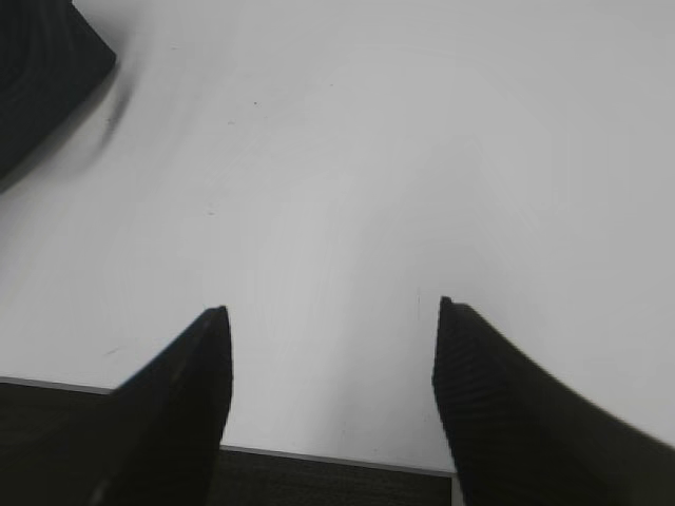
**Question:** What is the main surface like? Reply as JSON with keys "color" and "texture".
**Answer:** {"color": "white or light grey", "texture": "smooth with a few small marks"}

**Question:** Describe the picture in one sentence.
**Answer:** Two dark, blurry gripper fingers reach over a mostly bare pale surface, with part of a black object in the top left corner.

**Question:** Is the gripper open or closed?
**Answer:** The gripper is open.

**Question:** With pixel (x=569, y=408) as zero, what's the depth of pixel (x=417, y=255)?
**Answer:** 29.9 cm.

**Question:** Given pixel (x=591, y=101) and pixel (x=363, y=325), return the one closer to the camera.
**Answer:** Pixel (x=363, y=325).

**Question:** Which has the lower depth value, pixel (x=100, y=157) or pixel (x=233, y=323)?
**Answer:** Pixel (x=233, y=323).

